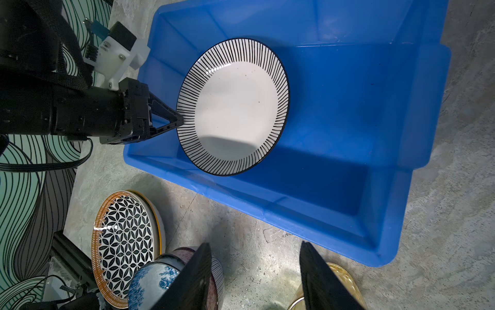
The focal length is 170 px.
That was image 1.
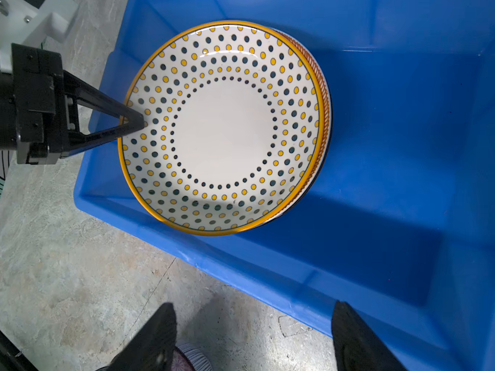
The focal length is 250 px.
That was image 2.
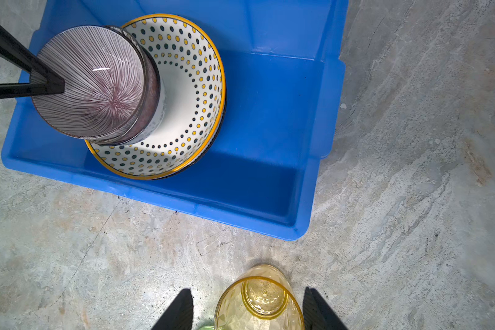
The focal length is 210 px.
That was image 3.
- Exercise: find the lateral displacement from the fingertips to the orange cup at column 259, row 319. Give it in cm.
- Right: 1.9 cm.
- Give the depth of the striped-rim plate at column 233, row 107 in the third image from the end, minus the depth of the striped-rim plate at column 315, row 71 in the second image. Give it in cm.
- 7.9 cm.
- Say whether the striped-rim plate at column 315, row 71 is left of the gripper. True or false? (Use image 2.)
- False.
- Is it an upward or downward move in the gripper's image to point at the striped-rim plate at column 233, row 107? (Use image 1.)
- Up.
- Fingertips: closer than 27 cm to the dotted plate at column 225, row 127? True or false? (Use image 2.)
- True.
